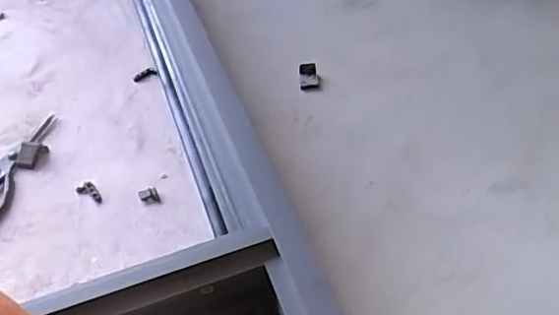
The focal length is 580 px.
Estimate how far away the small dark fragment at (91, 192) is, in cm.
56.7
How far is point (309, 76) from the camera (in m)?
0.655
